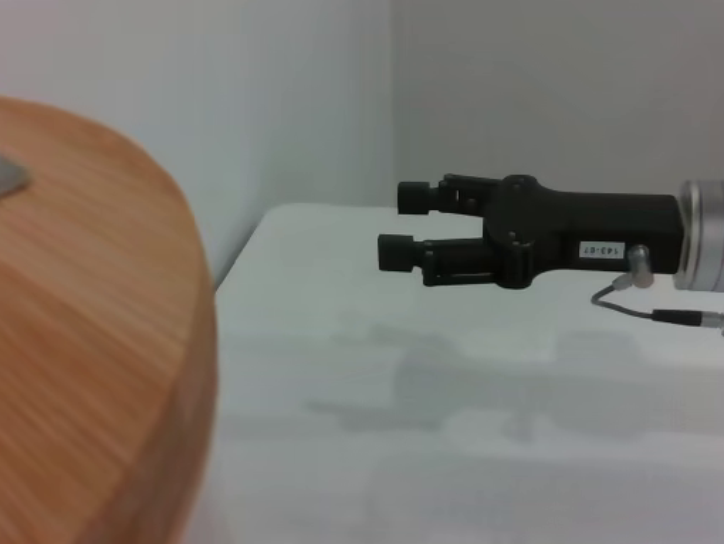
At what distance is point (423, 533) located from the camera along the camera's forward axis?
0.505 metres

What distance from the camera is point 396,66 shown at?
1.019 metres

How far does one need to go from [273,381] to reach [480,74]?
1.704ft

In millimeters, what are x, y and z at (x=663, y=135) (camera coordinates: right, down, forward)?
(327, -148, 969)

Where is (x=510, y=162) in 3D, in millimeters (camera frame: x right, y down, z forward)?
(175, -129, 1035)

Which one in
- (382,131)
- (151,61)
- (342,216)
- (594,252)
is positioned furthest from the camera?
(382,131)

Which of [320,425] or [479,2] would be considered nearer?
[320,425]

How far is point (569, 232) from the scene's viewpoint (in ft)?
1.514

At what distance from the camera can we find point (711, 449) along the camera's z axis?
55.5cm

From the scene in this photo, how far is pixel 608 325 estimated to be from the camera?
2.158 ft

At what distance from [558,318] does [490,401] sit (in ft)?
0.357

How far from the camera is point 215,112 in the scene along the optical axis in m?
0.718

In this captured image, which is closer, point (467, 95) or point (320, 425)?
point (320, 425)

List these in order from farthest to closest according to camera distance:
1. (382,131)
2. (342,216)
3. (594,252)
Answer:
1. (382,131)
2. (342,216)
3. (594,252)

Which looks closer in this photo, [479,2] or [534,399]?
[534,399]

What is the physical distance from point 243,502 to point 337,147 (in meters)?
0.559

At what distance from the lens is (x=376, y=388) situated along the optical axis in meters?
0.607

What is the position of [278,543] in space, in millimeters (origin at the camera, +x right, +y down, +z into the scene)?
(-48, 158, 501)

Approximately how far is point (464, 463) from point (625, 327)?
0.186 metres

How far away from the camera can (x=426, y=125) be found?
3.428ft

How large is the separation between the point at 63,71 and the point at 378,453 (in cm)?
30.7

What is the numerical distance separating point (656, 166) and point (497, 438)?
1.750 feet

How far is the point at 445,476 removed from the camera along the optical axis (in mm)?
540
